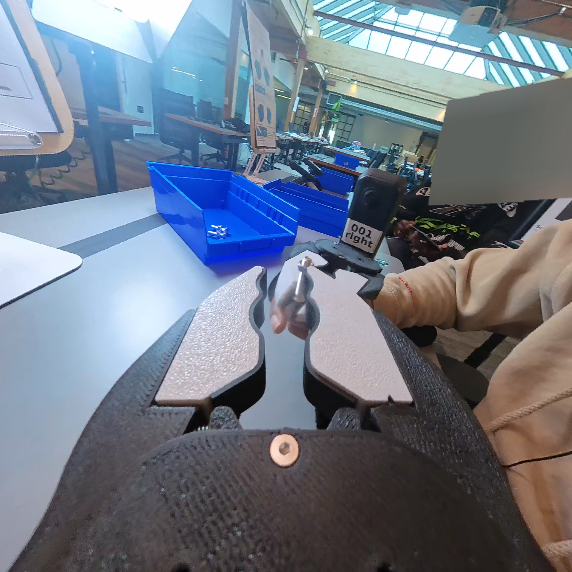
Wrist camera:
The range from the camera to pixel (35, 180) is 76.8 in.
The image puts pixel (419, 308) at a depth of 14.5 in.
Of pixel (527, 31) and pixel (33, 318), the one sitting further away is pixel (527, 31).
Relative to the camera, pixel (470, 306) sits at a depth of 14.7 in.
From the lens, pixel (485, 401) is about 11.5 in away.
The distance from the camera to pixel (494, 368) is 59.7 in.
